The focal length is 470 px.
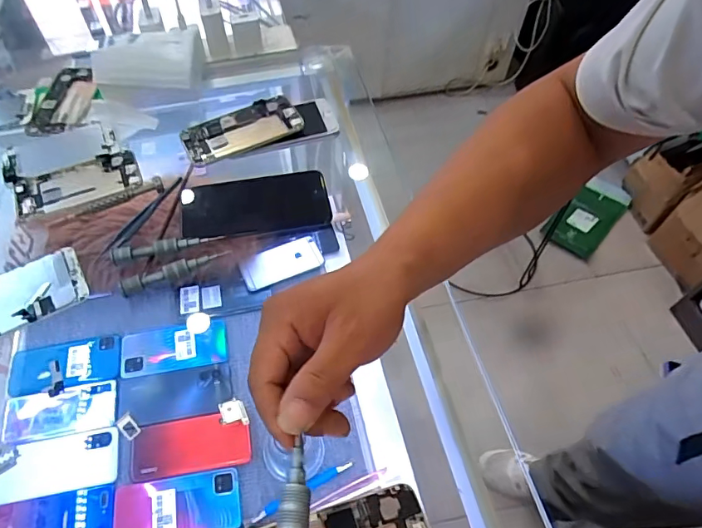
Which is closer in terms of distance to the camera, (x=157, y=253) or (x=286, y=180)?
(x=157, y=253)

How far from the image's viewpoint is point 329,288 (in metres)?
0.297

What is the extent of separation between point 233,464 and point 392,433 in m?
0.215

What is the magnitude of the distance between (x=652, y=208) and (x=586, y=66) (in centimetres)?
144.6

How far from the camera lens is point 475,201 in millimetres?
365

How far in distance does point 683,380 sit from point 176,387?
669 mm

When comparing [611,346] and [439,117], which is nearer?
[611,346]

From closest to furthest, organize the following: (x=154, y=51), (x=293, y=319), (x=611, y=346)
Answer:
(x=293, y=319)
(x=154, y=51)
(x=611, y=346)

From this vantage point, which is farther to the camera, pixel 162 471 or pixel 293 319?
pixel 162 471

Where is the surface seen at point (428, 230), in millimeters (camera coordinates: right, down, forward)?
(53, -22, 340)

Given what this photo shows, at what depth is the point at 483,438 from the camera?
48.19 inches

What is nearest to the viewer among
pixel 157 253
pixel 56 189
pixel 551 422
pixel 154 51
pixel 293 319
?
pixel 293 319

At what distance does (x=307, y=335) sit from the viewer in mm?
283

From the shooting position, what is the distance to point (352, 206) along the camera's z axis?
2.955 ft

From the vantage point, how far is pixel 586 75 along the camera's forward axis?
1.235ft

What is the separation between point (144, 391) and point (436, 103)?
1743 millimetres

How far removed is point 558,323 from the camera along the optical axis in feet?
4.789

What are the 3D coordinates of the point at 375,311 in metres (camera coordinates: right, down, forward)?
(0.014, 0.029, 0.285)

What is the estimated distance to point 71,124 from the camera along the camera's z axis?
564 mm

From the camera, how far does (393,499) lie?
33.3 cm

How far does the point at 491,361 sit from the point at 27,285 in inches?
46.68

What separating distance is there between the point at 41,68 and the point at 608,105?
4.230ft

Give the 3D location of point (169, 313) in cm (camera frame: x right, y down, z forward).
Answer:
(-28.6, 7.7, 70.7)
